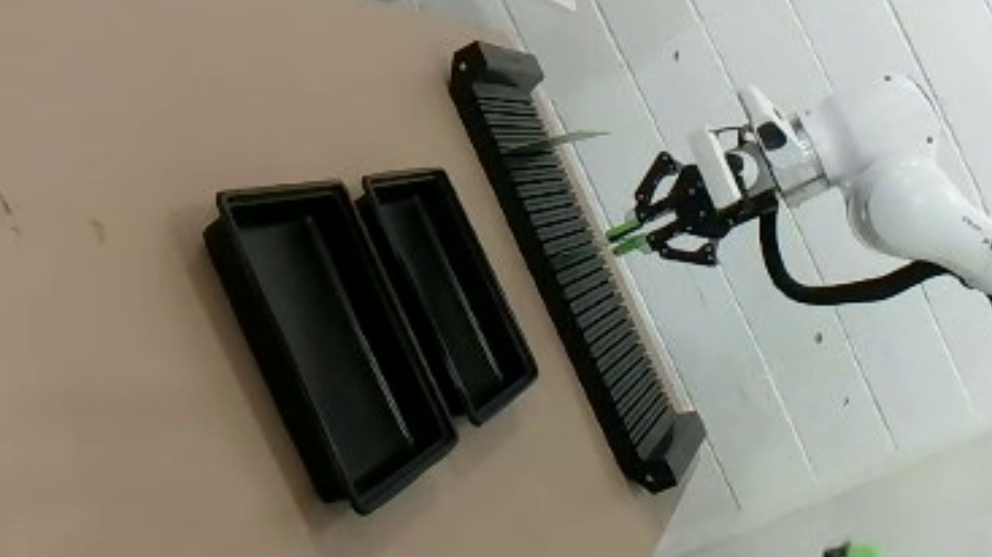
Q: What is the longest measurement of the trays in millimeters? Digits only.
A: 192
Q: Which lies at the greater depth: the trays or the rack?
A: rack
